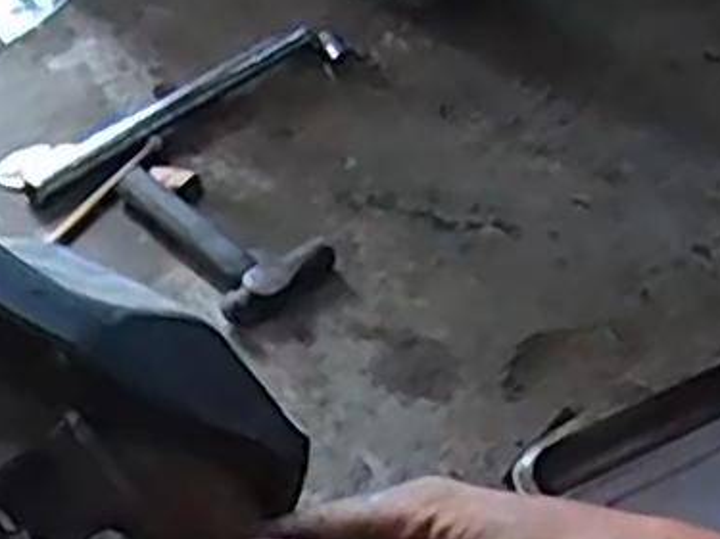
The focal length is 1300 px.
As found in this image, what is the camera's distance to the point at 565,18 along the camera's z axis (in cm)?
132.9

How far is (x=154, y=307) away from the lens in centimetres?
37.1

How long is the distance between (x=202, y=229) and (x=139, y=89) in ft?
0.76

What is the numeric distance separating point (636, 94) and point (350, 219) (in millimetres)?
316

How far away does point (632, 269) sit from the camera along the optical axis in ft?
3.63

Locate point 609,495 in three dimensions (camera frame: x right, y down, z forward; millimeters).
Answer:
(189, 171, 976)

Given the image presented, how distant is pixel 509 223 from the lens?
45.51 inches

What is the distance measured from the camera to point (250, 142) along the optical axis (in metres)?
1.23

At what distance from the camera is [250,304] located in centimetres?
105.7

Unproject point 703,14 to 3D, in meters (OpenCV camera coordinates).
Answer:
(0.363, -0.270, 1.370)

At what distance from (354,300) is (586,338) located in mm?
196

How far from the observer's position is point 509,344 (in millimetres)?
1052

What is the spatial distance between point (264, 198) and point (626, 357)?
0.36 meters

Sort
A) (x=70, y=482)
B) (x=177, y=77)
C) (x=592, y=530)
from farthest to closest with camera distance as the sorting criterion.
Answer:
1. (x=177, y=77)
2. (x=70, y=482)
3. (x=592, y=530)

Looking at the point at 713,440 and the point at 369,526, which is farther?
the point at 713,440

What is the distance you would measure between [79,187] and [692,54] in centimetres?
62.3

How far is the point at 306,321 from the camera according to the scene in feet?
3.50

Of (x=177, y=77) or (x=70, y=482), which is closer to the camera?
(x=70, y=482)

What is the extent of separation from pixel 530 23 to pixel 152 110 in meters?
0.39

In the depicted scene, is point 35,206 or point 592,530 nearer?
point 592,530

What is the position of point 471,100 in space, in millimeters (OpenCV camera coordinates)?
(108, -164, 1265)

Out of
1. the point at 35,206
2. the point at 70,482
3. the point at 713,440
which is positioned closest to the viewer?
the point at 70,482

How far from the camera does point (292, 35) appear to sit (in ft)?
4.24
